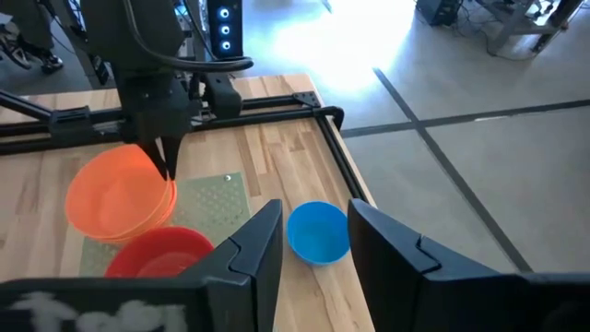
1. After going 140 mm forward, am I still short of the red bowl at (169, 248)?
Yep
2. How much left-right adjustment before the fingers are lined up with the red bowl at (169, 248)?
Left 16.2 cm
